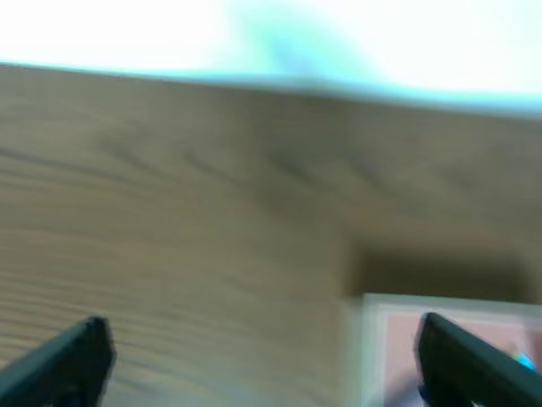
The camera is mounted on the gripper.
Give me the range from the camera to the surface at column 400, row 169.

Around 0.434 meters.

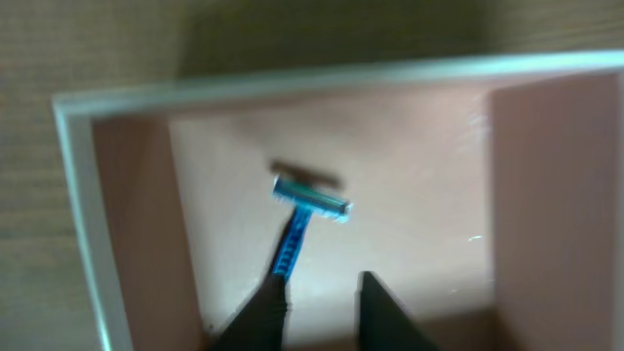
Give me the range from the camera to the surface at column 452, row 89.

Around 0.188 meters.

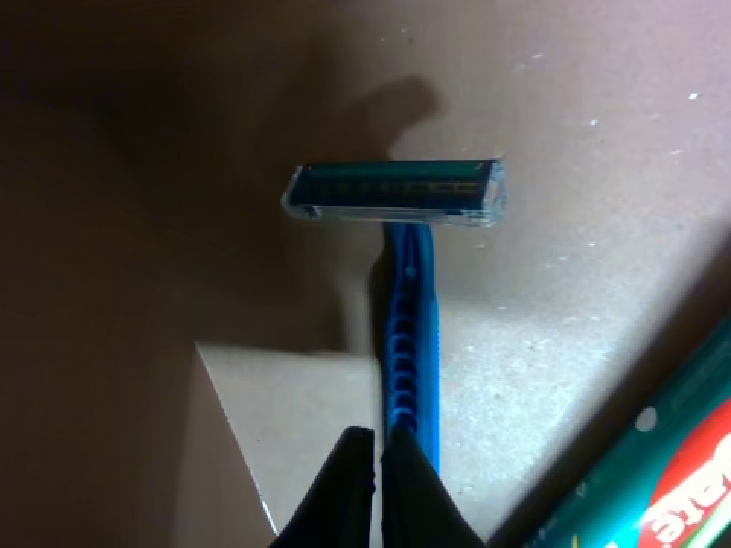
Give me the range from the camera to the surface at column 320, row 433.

Around 0.122 meters.

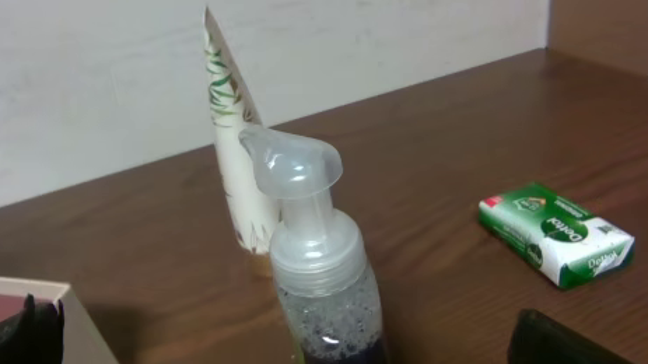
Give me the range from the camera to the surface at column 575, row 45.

Around 0.662 meters.

